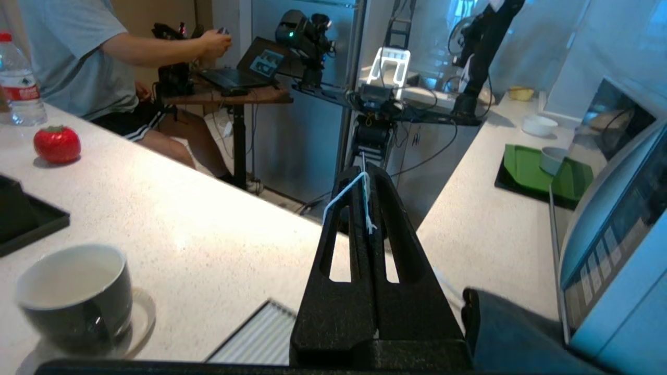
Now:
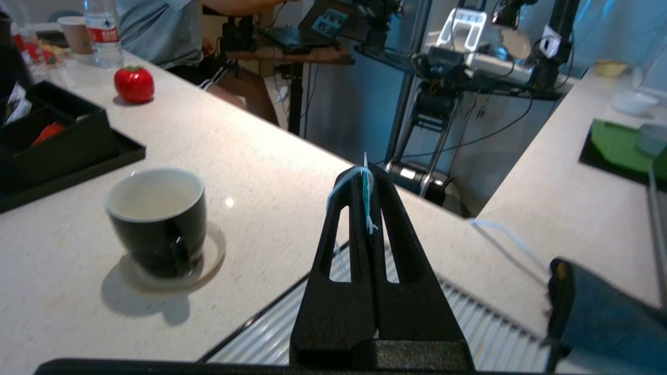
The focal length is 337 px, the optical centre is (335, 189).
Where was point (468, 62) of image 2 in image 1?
[397, 96]
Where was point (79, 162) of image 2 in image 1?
out of view
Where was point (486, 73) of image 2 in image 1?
[415, 105]
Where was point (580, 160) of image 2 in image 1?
[496, 184]
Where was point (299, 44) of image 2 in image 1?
[238, 85]
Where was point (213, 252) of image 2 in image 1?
[142, 321]
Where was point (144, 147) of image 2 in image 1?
[67, 213]
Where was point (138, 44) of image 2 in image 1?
[62, 96]
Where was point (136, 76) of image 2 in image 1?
[59, 137]
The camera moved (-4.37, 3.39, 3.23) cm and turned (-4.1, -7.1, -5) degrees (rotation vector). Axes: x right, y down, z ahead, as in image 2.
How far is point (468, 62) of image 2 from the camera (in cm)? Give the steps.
Match in image 1: (397, 96)
Lens distortion: small
Without the rotation = (397, 96) rotated by (4.1, 7.1, 5) degrees = (453, 74)
Parallax in x = 453 - 468 = -15 px
Pixels from centre = 453 - 335 = 118 px
Depth = (focal length * move right - pixels from centre * move ahead) / parallax = (337 * (-4.37) - 118 * 3.23) / (-15) = (-1472.69 - 381.14) / (-15) = -1853.83 / (-15) = 123.6 cm
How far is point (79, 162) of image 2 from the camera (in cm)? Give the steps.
Match in image 1: out of view, so can't triangulate
Estimated depth ≈ 47.9 cm
